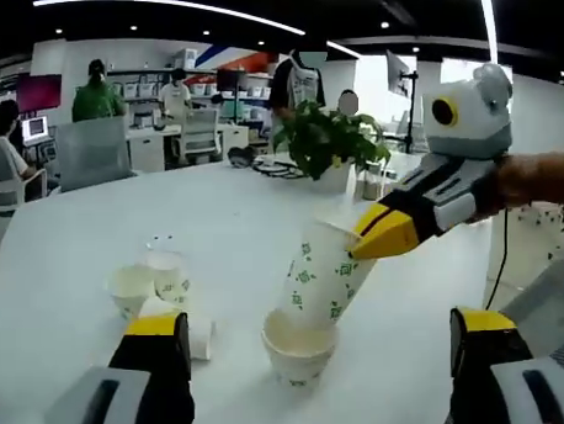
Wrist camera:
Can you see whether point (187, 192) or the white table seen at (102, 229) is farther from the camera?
point (187, 192)
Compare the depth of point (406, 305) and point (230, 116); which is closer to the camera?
point (406, 305)
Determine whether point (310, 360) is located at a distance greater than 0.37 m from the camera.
No
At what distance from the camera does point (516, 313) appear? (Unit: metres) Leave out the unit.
0.232
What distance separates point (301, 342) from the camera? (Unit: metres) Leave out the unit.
0.216
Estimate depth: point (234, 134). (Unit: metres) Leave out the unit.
3.200
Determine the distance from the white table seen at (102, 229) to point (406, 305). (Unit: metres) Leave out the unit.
0.694
